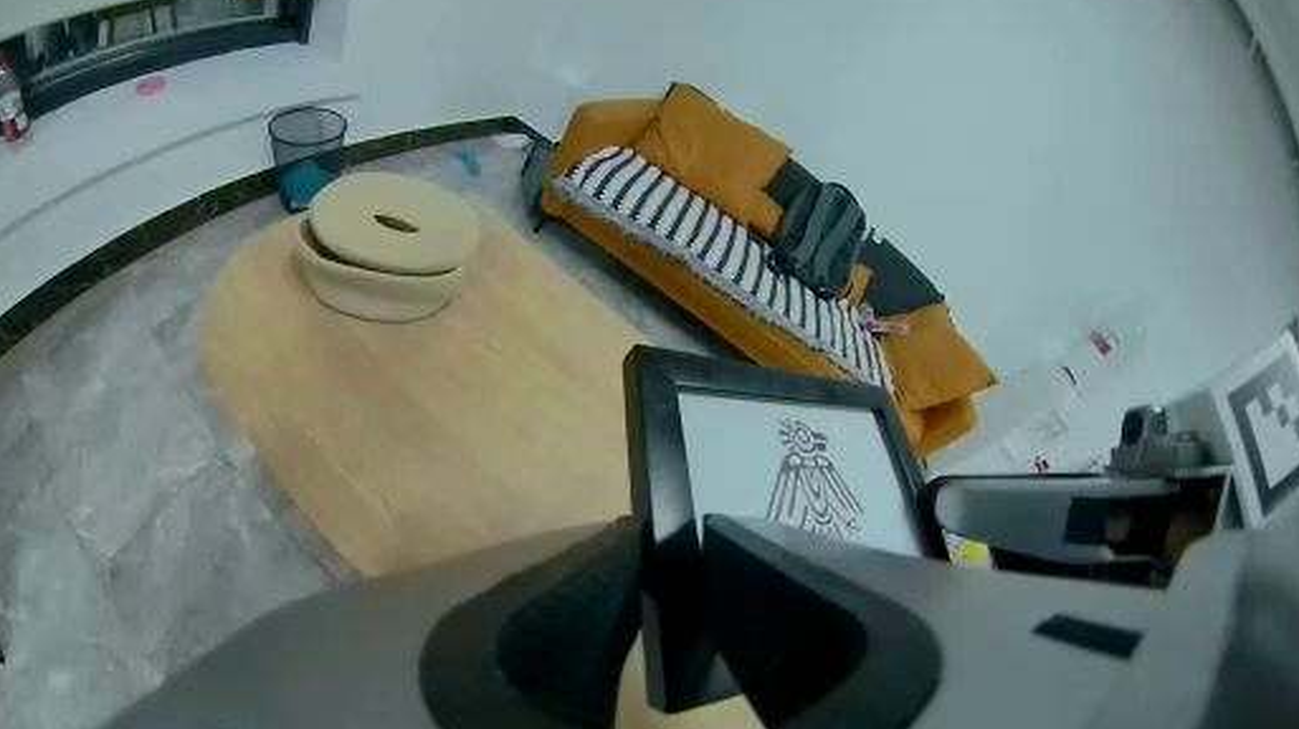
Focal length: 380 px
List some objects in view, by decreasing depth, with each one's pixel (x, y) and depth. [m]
black backpack: [821, 234], 1.340 m
orange sofa: [722, 158], 1.328 m
orange cushion: [717, 155], 1.327 m
orange cushion: [933, 365], 1.204 m
striped blanket: [616, 186], 1.132 m
beige round container: [388, 224], 0.417 m
beige round container: [370, 294], 0.381 m

